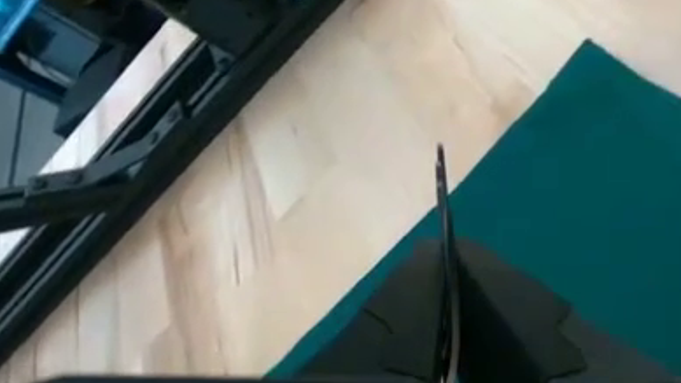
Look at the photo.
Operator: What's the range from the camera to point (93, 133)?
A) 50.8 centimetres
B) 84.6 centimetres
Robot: A
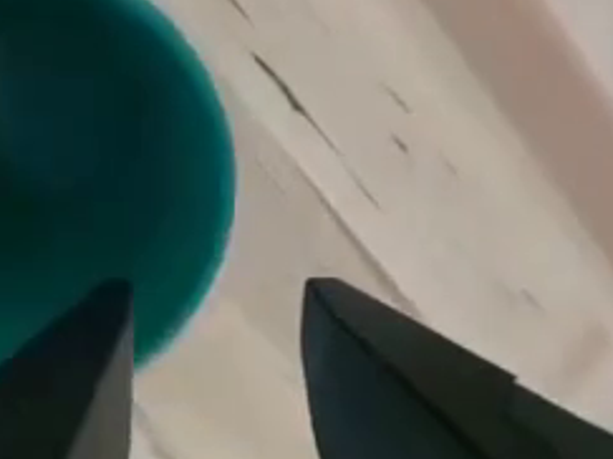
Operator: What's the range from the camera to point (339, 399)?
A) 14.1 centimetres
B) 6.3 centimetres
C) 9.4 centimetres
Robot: C
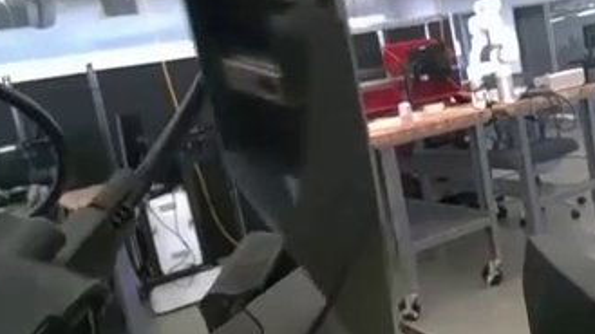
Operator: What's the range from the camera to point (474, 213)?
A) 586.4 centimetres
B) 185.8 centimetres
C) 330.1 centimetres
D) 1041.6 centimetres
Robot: C
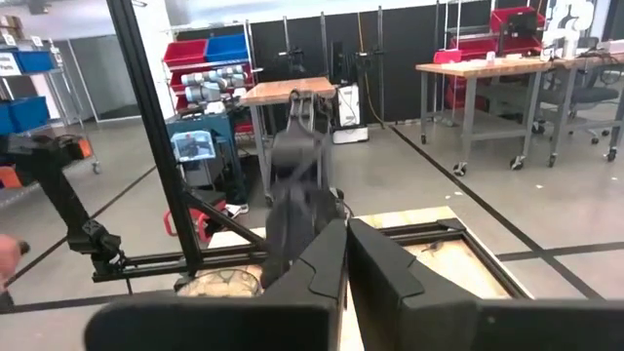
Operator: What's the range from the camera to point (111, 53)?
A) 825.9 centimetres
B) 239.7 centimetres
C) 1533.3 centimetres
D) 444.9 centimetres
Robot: D
